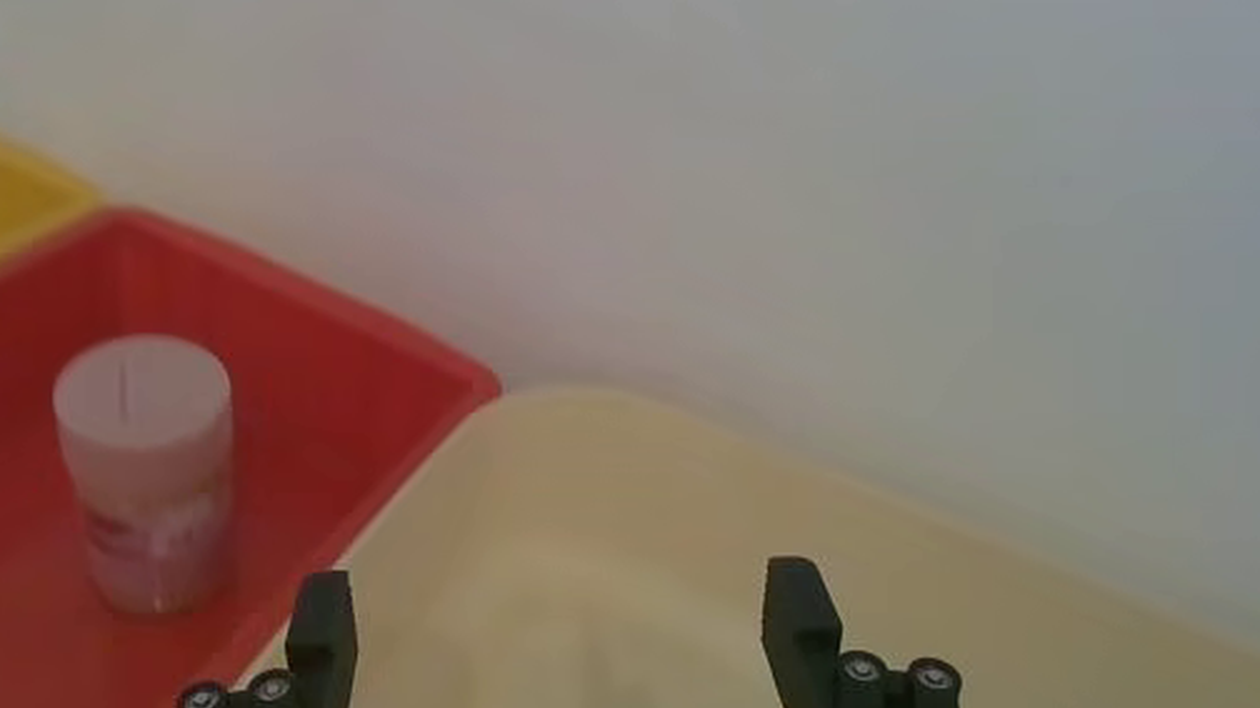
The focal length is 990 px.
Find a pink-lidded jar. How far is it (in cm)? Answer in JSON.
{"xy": [143, 399], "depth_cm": 28.7}
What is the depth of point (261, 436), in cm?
39.3
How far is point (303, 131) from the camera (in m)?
0.423
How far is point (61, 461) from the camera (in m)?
0.368
